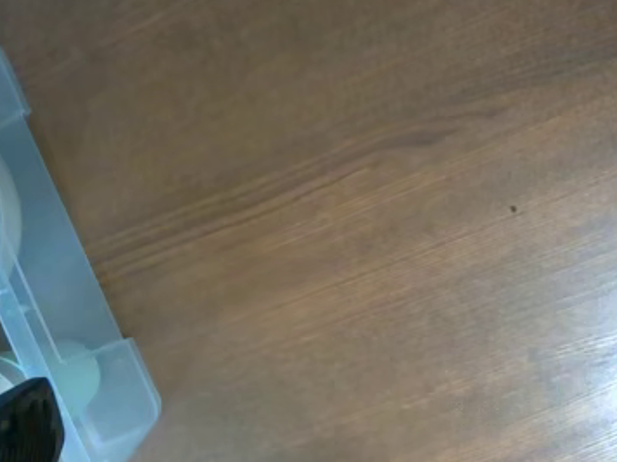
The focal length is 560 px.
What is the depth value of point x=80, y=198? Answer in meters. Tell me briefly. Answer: Point x=80, y=198 sits 0.471 m from the camera.
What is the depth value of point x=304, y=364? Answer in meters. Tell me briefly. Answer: Point x=304, y=364 sits 0.450 m from the camera.
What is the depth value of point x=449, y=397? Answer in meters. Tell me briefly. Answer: Point x=449, y=397 sits 0.431 m from the camera.
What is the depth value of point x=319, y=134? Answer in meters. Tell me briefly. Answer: Point x=319, y=134 sits 0.430 m from the camera.
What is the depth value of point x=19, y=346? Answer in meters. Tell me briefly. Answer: Point x=19, y=346 sits 0.340 m from the camera.
